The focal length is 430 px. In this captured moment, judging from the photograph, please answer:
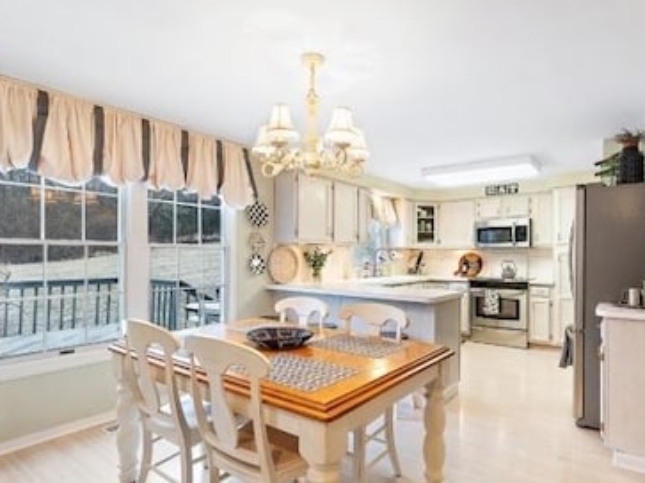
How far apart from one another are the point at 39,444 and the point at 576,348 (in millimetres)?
3841

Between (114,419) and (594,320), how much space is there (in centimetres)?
368

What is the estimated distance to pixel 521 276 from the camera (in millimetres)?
6113

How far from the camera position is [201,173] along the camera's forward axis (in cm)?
394

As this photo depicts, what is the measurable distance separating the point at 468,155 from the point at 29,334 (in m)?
4.29

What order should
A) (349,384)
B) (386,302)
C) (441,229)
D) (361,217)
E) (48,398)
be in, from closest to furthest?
(349,384) < (48,398) < (386,302) < (361,217) < (441,229)

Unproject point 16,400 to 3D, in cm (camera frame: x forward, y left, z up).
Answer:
(293, 202, -107)

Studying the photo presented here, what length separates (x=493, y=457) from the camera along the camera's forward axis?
8.64 feet

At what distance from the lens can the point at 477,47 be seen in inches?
90.4

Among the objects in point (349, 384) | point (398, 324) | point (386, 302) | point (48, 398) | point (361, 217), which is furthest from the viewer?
point (361, 217)

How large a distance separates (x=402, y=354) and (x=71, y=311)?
2576 millimetres

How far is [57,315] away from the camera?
3.25 metres

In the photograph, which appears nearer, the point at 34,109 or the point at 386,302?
the point at 34,109

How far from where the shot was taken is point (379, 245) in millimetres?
6554

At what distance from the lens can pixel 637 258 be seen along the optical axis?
2.86 m

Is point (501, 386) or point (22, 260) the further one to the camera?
point (501, 386)

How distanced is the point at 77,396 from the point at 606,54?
13.5 feet

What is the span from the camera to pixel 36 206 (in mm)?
3154

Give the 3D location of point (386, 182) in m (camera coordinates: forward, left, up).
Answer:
(6.19, -0.96, 0.85)

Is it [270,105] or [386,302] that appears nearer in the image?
[270,105]

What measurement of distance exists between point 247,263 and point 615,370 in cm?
326

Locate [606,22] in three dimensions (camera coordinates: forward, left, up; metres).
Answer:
(2.02, -1.37, 1.05)

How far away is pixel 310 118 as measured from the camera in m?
2.32
